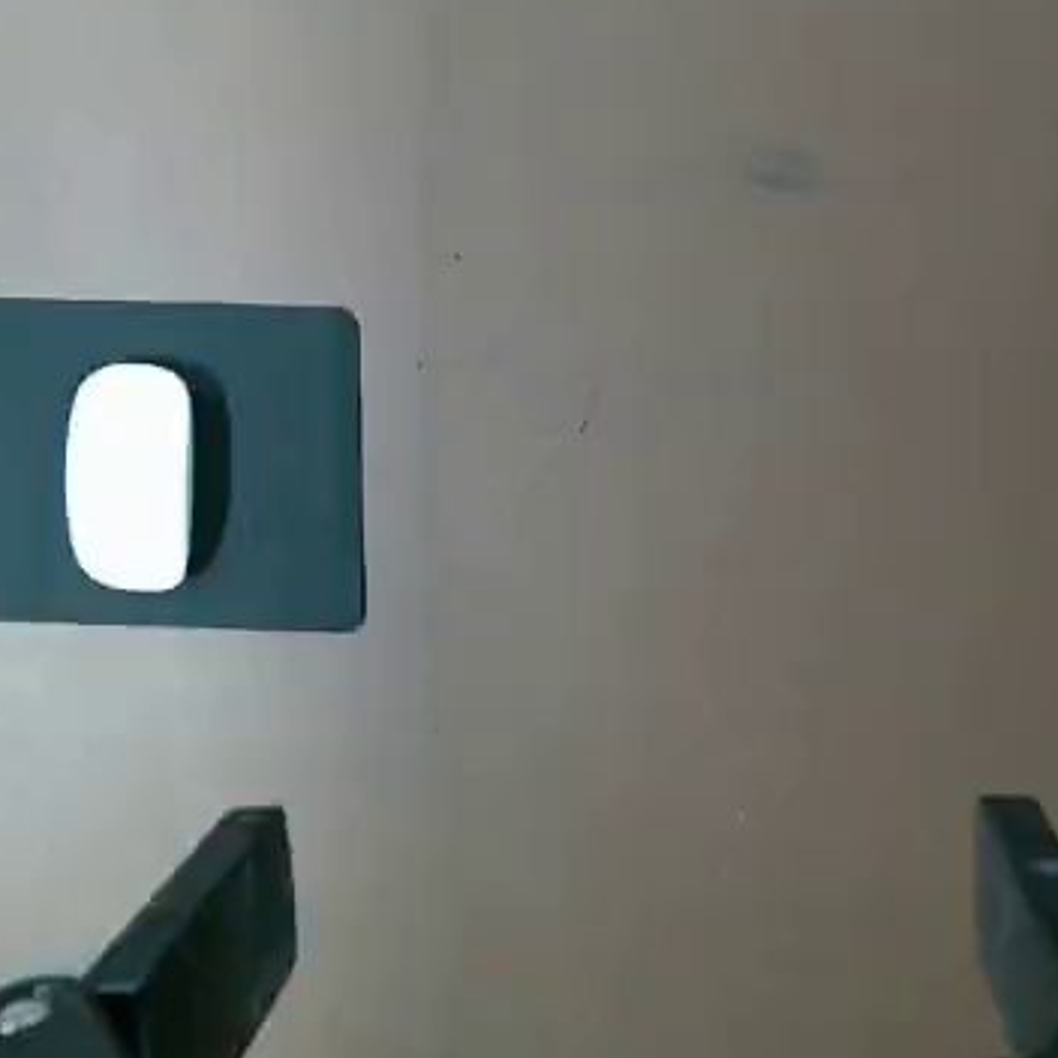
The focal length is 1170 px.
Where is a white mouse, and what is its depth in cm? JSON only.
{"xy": [133, 419], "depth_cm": 55.7}
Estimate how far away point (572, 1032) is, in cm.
61.1
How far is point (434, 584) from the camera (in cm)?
58.1
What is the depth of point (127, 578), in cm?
56.6
